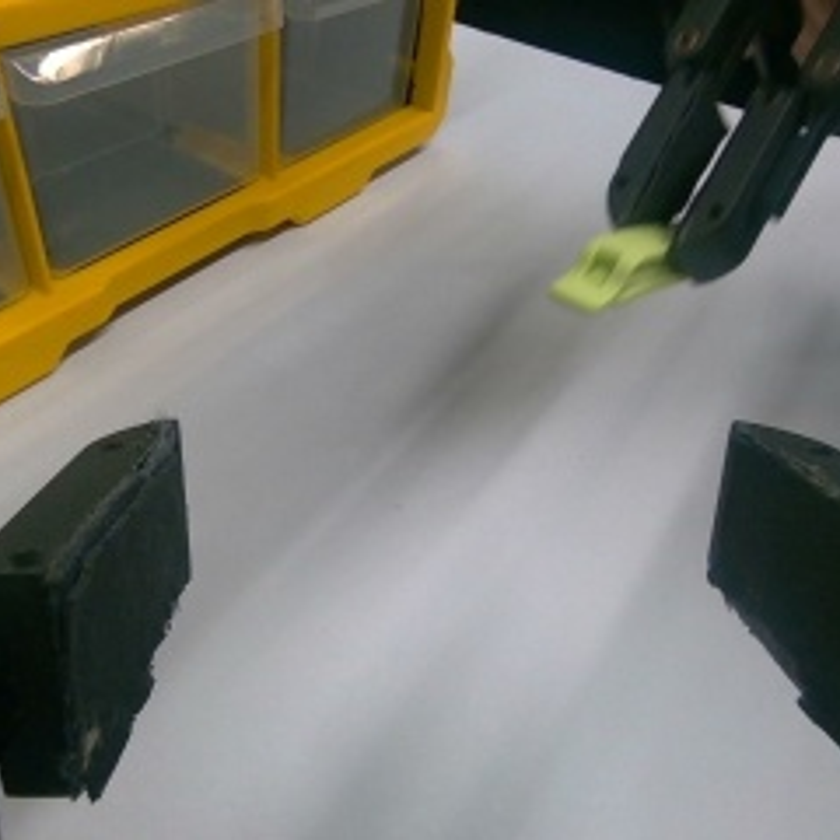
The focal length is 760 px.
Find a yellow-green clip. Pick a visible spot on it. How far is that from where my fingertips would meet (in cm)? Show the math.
Where the fingertips would meet: pixel (450, 470), depth: about 11.4 cm
Yellow-green clip: pixel (617, 271), depth: about 16.5 cm
Ahead = object depth - fingertip depth = 16.5 - 11.4 = 5.1 cm
Right of the fingertips: about 4.1 cm
Down from the fingertips: about -4.0 cm
Total distance = sqrt(ahead^2 + right^2 + down^2) = sqrt(5.1^2 + 4.1^2 + (-4.0)^2) = 7.7 cm
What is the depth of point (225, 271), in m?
0.335
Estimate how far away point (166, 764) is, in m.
0.187
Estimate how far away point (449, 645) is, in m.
0.219
